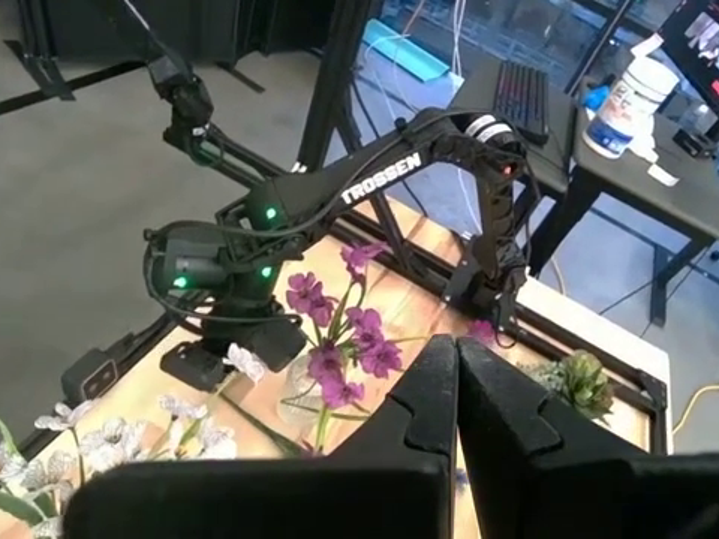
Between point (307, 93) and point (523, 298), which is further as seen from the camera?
point (307, 93)

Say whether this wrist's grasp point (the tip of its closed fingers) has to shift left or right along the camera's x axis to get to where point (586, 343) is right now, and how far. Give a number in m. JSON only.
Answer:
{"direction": "right", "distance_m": 0.385}

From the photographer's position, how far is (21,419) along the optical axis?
136.3 centimetres

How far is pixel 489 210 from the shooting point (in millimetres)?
639

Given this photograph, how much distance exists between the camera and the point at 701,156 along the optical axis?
1.294 meters

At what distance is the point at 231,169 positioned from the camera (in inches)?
36.05

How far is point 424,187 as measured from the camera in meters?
2.482

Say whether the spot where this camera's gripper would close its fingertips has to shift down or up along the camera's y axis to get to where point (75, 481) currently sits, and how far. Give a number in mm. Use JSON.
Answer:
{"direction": "down", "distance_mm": 108}

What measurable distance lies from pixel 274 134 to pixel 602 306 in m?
1.835

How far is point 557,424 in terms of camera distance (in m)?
0.063

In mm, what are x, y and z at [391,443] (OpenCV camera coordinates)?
(4, 22, 60)

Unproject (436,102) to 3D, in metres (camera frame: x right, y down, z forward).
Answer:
(0.518, -1.111, 3.193)

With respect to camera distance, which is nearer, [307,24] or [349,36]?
[349,36]

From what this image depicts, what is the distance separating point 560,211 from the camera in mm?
1150

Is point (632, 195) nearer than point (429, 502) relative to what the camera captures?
No

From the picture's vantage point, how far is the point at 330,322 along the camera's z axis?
44.8 cm

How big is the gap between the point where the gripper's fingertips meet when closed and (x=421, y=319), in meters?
0.707

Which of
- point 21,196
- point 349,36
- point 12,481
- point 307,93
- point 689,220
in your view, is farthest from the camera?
point 307,93

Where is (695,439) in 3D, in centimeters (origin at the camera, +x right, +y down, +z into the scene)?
(138.5, 70.4, 184.3)

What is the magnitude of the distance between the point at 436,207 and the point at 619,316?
1044mm

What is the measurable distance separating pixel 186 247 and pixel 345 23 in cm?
37.5

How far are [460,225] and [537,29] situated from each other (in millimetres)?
1872

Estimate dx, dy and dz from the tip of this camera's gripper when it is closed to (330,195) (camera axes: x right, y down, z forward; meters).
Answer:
(-0.051, -0.094, 0.396)

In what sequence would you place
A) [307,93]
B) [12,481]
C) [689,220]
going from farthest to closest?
[307,93] → [689,220] → [12,481]

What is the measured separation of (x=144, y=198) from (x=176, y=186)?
0.137m

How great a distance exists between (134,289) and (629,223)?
8.914 feet

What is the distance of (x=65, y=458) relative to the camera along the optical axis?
0.318 metres
